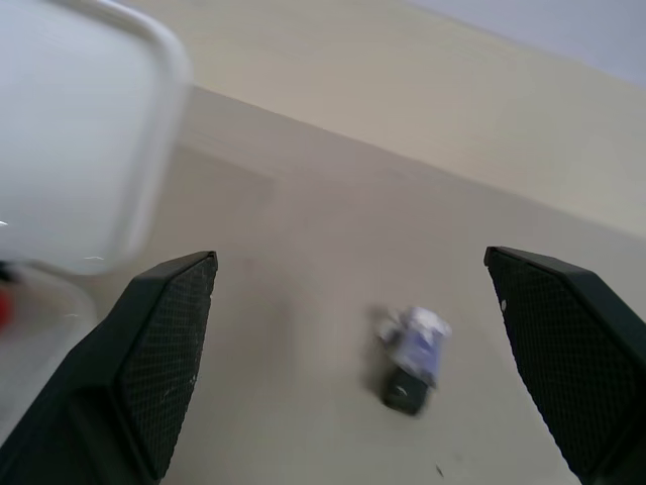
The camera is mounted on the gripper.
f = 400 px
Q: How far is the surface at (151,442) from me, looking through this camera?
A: Approx. 6.4 centimetres.
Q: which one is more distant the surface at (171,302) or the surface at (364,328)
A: The surface at (364,328).
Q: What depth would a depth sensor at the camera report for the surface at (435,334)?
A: Approx. 17.0 centimetres.
